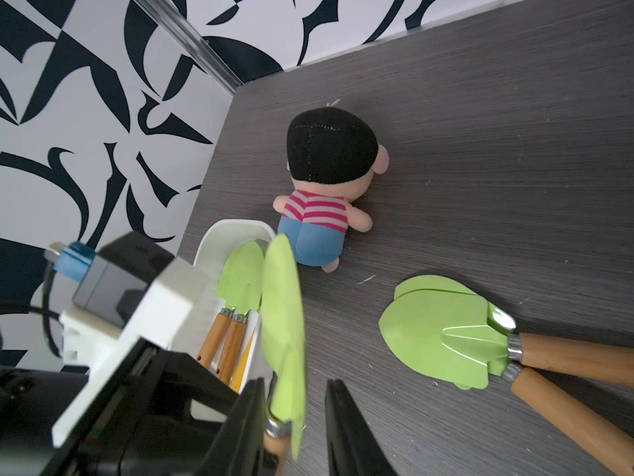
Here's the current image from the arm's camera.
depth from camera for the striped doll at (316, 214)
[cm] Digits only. 30.0
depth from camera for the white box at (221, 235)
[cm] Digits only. 40.6
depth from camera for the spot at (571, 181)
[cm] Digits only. 24.7
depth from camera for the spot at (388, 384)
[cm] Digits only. 27.2
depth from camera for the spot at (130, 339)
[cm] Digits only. 10.9
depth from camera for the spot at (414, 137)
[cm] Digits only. 34.3
